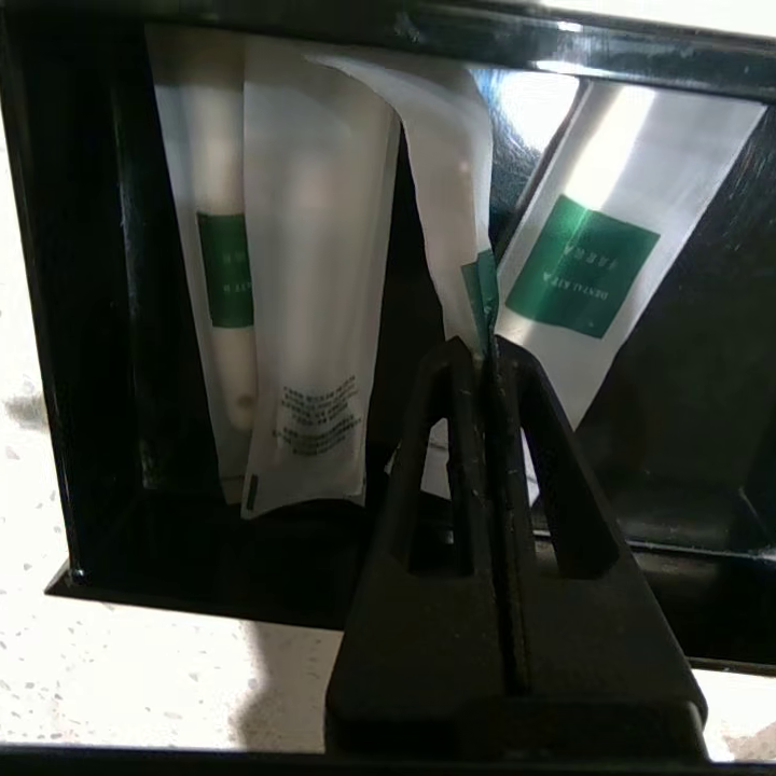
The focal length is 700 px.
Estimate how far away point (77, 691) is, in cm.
25.6
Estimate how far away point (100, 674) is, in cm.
25.2
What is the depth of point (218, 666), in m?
0.248
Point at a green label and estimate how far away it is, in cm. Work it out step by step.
Pixel: (589, 254)
Edge pixels: (553, 325), (609, 216)
Size in pixels = √((609 − 553)² + (325 − 216)²) = 123 px
True size ≈ 2.8 cm
Distance from the camera = focal length × true size / size in pixels = 700 × 2.8 / 123 = 15.9 cm
